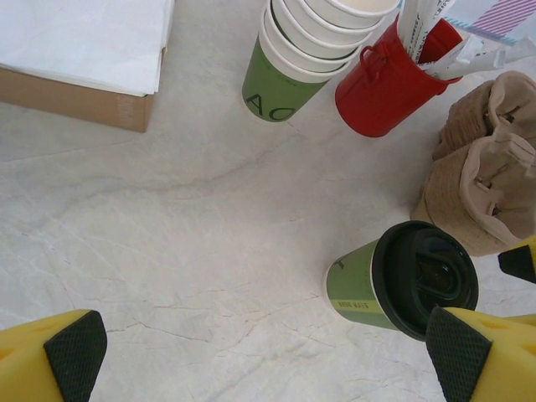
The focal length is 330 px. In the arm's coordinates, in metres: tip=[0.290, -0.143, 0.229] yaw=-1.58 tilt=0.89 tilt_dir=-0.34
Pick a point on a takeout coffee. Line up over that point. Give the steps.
Takeout coffee: at (362, 289)
Where the gripper would land: (173, 328)
Error right in the picture ≈ 0.129 m
Error up in the picture ≈ 0.026 m
Picture right, in the arm's axes = (cos(yaw), sin(yaw)) = (cos(-1.58), sin(-1.58)) = (-0.009, -1.000)
Picture up, in the arm's axes = (-sin(yaw), cos(yaw)) = (1.000, -0.009)
Move = error right · picture right + error up · picture up = 0.129 · (-0.009, -1.000) + 0.026 · (1.000, -0.009) = (0.025, -0.129) m
Goal = tip + move = (0.290, -0.143) + (0.025, -0.129) = (0.315, -0.272) m
Distance to move = √(0.025² + (-0.129)²) = 0.131 m
Lined up before moving (within 0.02 m)? 0.131 ≥ 0.02, so no
